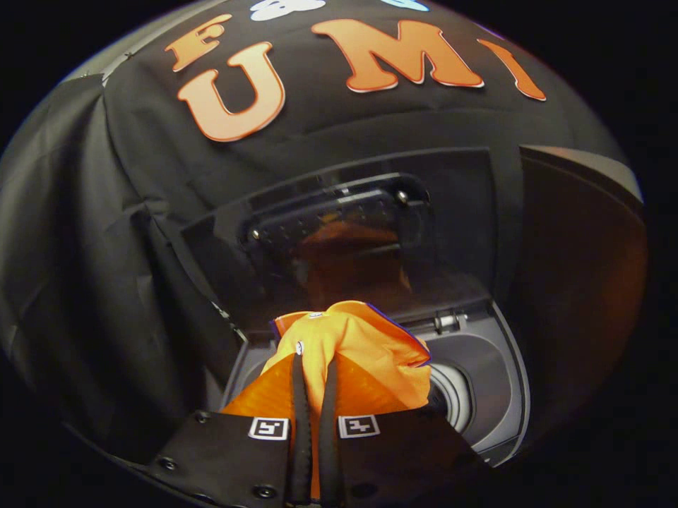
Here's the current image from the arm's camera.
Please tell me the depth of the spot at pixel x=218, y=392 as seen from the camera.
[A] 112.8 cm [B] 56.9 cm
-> B
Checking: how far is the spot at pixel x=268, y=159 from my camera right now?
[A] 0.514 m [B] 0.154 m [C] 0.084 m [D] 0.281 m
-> A
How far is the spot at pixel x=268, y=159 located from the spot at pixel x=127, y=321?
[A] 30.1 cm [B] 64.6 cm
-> B
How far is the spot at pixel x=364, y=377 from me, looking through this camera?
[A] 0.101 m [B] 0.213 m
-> A
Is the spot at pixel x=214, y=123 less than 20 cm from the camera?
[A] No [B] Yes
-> A
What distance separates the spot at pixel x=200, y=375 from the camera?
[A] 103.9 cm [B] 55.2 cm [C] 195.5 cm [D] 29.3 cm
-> B
